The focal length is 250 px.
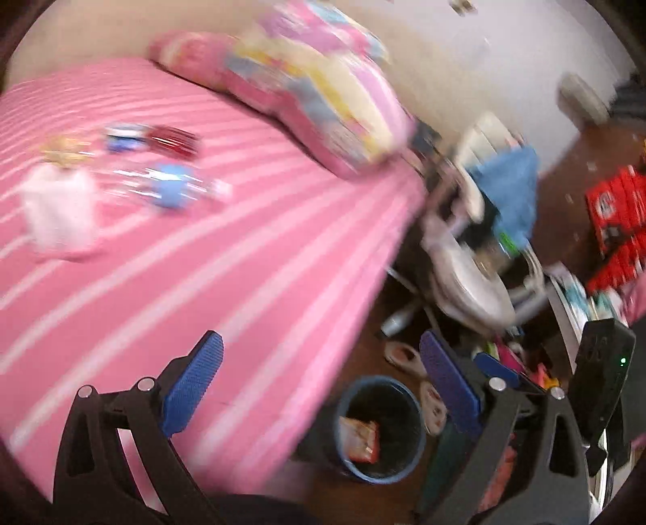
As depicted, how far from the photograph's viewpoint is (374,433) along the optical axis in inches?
23.04

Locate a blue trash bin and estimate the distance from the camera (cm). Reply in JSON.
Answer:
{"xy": [380, 428], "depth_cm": 59.3}

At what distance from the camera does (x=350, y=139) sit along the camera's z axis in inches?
21.88

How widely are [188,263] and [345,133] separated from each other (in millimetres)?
481

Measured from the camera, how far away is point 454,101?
1.231 m

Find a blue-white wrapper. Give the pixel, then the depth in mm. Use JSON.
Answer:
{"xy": [125, 132], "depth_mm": 285}

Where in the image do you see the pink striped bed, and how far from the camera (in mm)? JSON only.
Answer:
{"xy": [242, 263], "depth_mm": 307}

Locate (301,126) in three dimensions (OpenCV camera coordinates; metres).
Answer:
(-0.053, -0.370, 0.602)

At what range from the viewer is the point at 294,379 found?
26.7cm

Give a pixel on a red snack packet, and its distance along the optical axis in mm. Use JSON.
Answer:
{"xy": [361, 440], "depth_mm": 556}

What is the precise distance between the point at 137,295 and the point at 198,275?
0.254 feet

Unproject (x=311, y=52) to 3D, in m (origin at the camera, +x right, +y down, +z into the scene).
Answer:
(-0.025, -0.548, 0.473)

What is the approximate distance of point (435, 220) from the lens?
37.22 inches

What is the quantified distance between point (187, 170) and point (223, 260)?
0.446 ft

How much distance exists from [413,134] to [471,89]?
663 mm

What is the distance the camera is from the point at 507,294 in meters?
0.883

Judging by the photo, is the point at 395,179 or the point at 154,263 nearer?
the point at 154,263

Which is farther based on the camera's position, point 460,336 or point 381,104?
point 460,336

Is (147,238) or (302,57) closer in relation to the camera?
(147,238)

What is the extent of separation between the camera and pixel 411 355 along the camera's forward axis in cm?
99.5

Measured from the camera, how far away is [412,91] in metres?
1.319

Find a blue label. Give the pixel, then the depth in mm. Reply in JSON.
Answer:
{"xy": [170, 186], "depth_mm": 262}

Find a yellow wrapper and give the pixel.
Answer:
(65, 152)
